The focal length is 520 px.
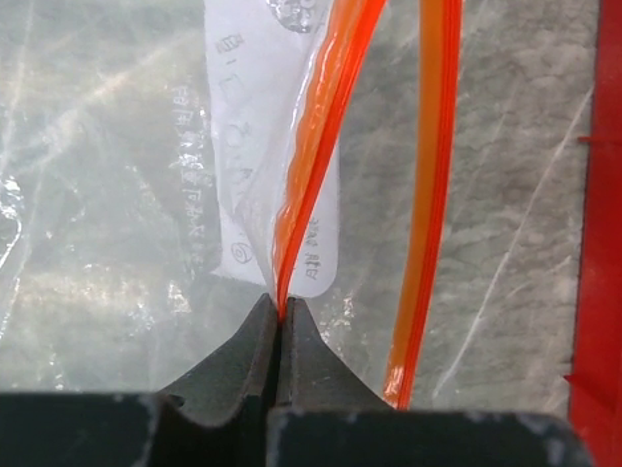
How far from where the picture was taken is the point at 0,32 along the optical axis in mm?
257

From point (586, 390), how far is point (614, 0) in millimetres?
217

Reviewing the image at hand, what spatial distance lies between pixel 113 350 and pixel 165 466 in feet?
0.913

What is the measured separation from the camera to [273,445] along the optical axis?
0.104 feet

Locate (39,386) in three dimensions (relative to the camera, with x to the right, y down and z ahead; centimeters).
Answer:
(-15.6, 8.8, 29.2)

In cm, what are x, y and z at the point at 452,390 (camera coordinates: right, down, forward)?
(8.9, 9.9, 32.3)

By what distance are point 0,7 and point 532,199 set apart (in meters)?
0.303

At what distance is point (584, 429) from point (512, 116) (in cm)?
19.7

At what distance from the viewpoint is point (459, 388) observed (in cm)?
32.3

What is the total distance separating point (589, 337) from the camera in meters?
0.308

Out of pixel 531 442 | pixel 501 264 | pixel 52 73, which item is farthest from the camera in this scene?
pixel 501 264

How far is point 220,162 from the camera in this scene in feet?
0.924

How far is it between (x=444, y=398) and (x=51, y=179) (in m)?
0.263

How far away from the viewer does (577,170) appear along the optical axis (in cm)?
30.7

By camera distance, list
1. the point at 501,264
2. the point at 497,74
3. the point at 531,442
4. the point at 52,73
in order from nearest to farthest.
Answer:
the point at 531,442 → the point at 52,73 → the point at 497,74 → the point at 501,264

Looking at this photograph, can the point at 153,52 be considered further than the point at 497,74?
No

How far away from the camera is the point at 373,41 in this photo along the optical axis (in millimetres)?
280

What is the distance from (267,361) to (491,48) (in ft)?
0.832

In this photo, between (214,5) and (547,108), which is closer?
(214,5)

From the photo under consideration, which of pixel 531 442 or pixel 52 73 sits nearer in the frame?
pixel 531 442

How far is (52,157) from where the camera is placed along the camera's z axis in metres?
0.271

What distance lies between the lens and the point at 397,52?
28.2 cm

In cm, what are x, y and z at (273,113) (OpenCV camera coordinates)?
(-2.0, -6.4, 28.0)
